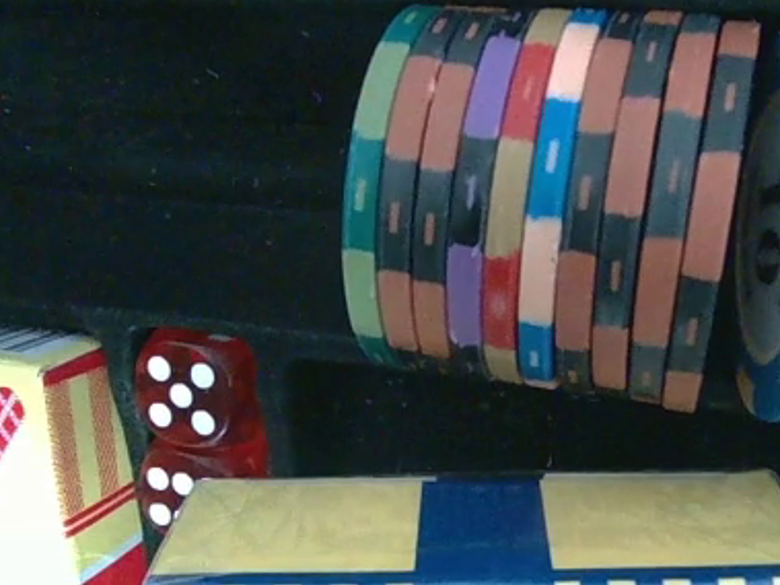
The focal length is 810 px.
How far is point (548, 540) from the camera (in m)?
0.078
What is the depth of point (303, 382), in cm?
11.3
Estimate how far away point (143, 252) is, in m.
0.119
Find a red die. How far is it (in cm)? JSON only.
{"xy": [196, 402], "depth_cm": 11.2}
